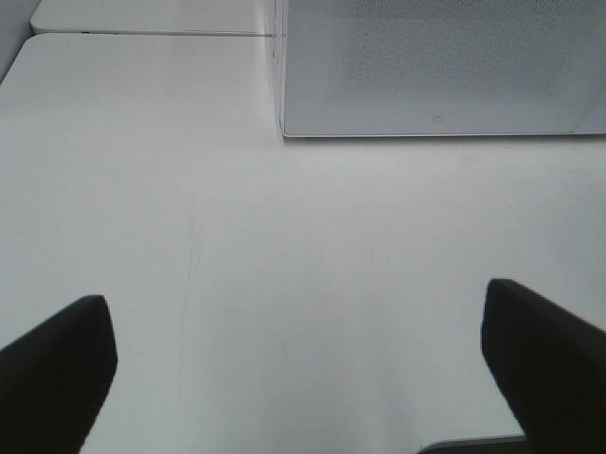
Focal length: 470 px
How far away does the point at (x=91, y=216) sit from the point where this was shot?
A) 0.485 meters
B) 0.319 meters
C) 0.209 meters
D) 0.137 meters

A

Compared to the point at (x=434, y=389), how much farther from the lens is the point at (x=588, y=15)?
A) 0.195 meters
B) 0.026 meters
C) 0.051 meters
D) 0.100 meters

D

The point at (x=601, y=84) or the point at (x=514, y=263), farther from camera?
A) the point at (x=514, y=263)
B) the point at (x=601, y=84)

B

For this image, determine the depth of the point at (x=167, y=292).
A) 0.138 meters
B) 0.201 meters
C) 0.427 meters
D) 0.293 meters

C

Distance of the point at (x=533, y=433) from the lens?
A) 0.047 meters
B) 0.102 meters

B

